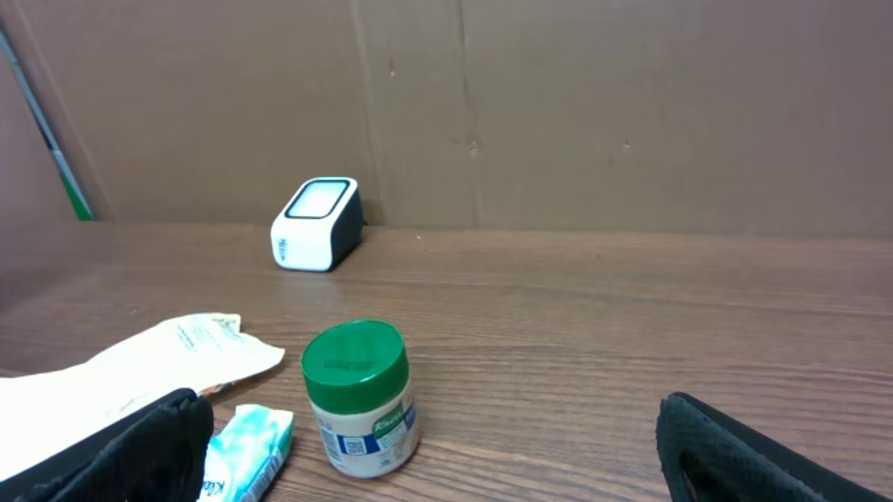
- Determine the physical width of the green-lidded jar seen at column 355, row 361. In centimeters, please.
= 6.1
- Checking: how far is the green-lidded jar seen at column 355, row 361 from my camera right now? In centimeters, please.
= 28.0
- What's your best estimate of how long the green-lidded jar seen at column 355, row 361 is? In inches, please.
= 4.0
